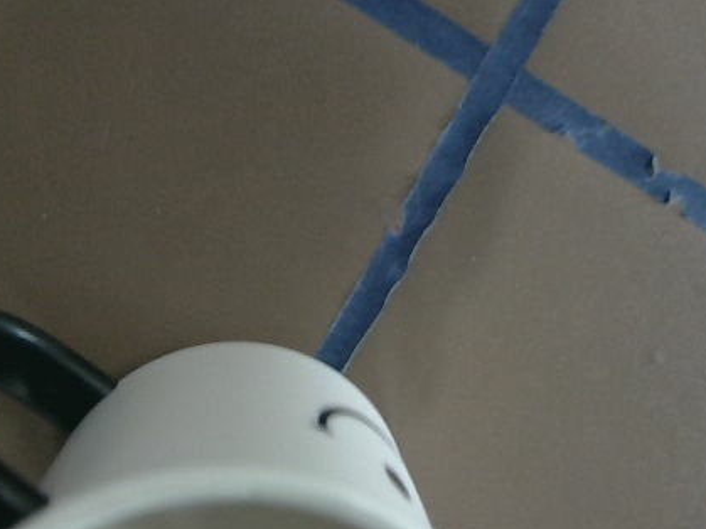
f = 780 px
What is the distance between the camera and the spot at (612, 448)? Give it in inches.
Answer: Approximately 8.6 in
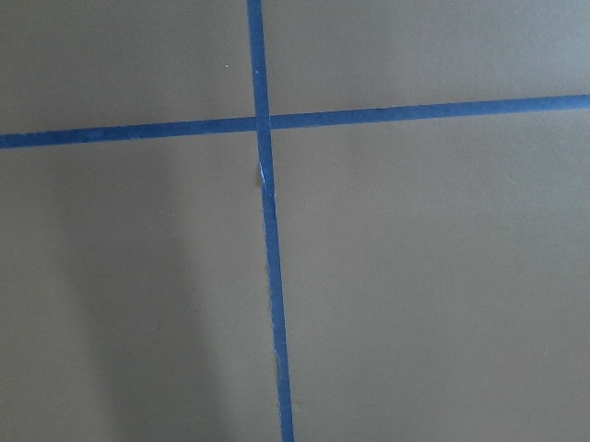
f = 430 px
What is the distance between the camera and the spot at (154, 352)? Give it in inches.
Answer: Approximately 12.6 in
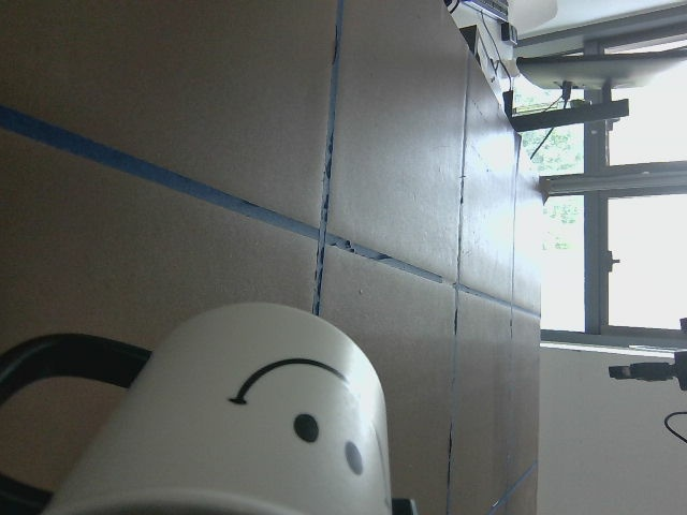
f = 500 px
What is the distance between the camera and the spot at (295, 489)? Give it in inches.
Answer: Approximately 3.7 in
